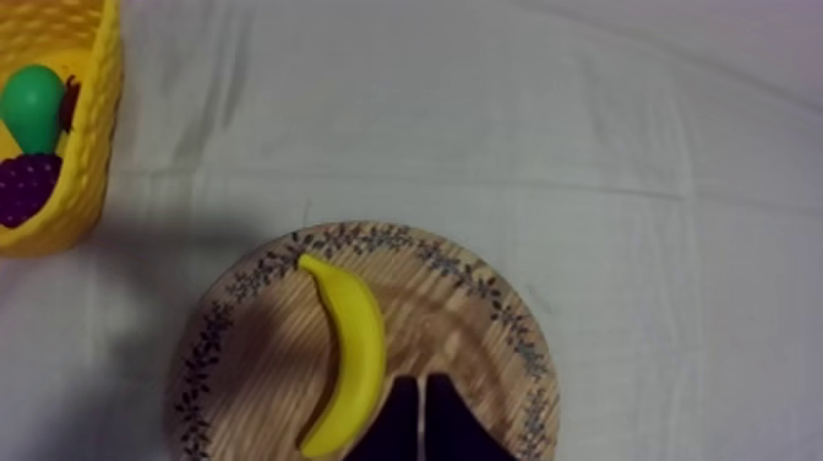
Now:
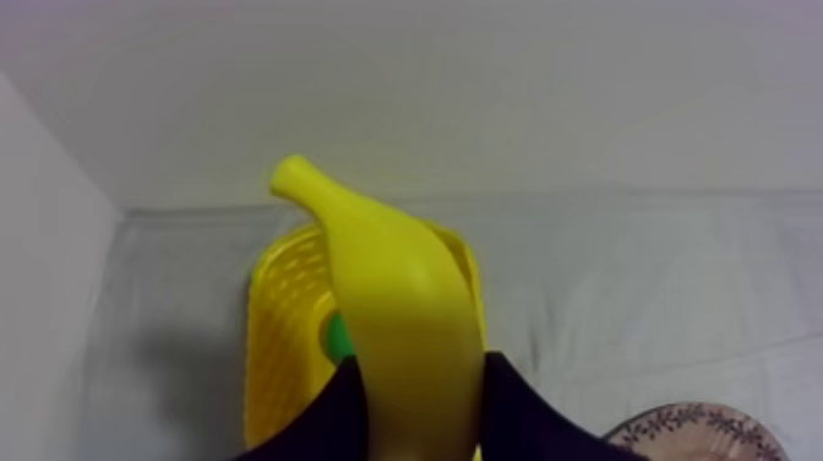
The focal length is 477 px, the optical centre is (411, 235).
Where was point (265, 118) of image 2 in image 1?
out of view
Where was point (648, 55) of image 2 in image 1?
out of view
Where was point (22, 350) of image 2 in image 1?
out of view
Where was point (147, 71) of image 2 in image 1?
out of view
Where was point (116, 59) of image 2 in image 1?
out of view
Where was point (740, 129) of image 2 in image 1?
out of view
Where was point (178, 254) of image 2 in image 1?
out of view
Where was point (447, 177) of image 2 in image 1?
out of view
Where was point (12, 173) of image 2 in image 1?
out of view
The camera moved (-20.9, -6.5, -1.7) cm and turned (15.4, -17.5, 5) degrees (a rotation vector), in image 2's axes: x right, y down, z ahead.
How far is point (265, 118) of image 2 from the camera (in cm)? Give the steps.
In image 1: out of view, so can't triangulate
Depth: about 45.2 cm
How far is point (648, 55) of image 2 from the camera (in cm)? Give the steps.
In image 1: out of view, so can't triangulate
Depth: about 37.4 cm
